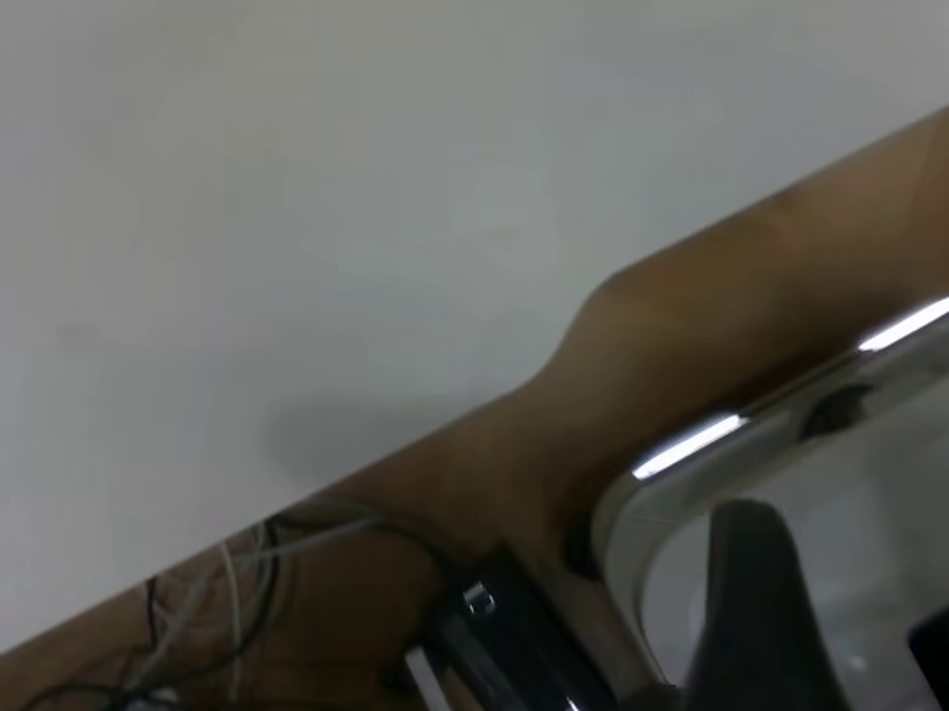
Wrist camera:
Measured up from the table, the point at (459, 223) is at 0.0 centimeters.
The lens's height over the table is 47.8 centimeters.
